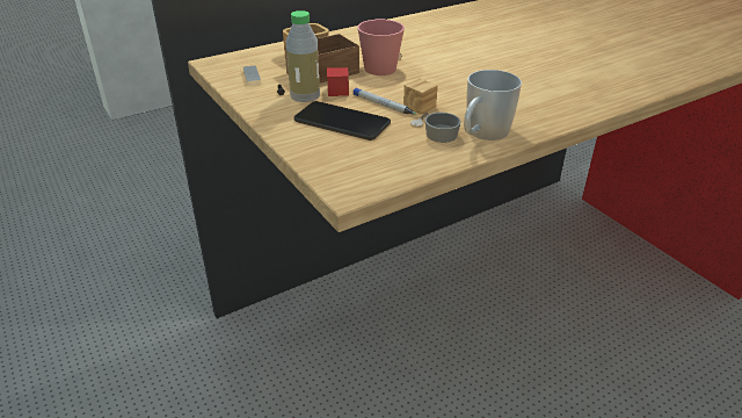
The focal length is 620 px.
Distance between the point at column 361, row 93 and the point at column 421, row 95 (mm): 119
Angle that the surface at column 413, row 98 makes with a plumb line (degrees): 0
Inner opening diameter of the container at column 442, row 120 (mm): 52
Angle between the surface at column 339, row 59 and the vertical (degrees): 0
